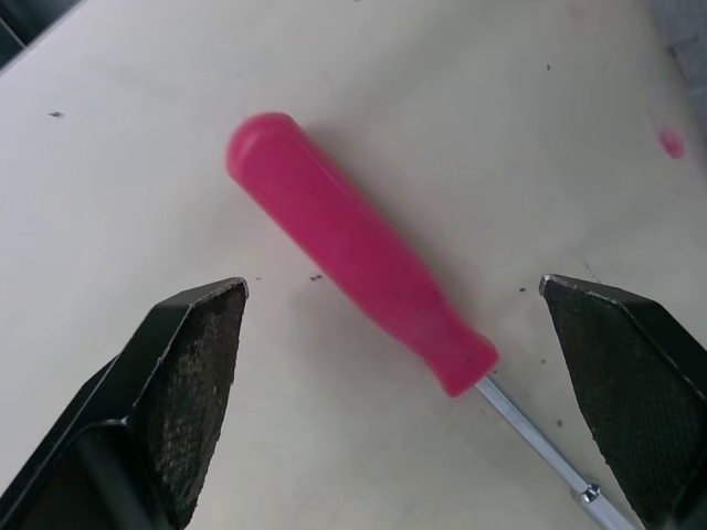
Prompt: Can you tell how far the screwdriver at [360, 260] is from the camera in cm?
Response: The depth at the screwdriver at [360, 260] is 11.2cm.

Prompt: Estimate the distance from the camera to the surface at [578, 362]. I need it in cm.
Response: The surface at [578, 362] has a depth from the camera of 8.6cm.

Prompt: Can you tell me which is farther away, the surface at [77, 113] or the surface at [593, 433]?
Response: Of the surface at [77, 113] and the surface at [593, 433], the one with the larger depth is the surface at [77, 113].

